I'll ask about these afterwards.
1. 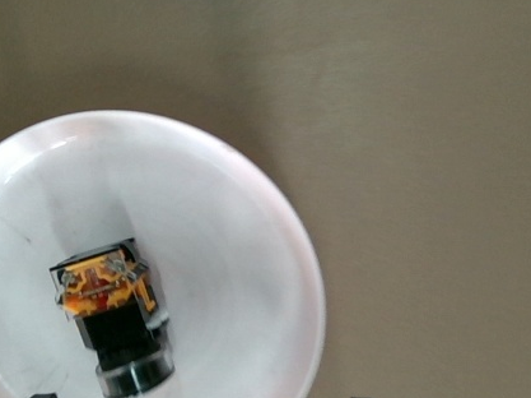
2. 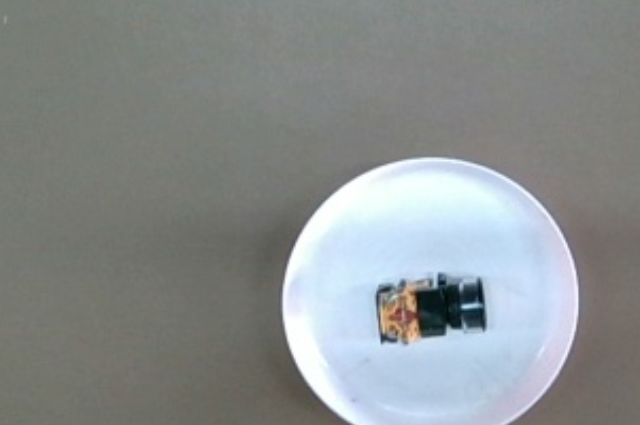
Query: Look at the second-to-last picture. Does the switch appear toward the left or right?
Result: left
